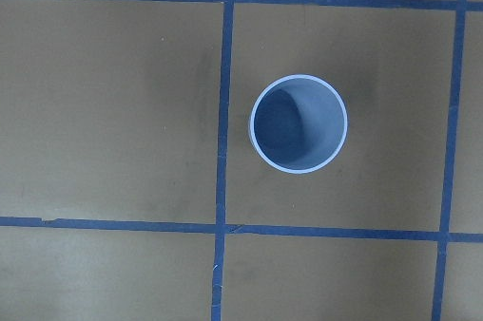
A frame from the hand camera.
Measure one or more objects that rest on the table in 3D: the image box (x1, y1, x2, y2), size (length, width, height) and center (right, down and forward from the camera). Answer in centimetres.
blue cup: [249, 75, 348, 174], [8.0, 6.8, 9.7], [4.7, -3.2, 41.6] cm

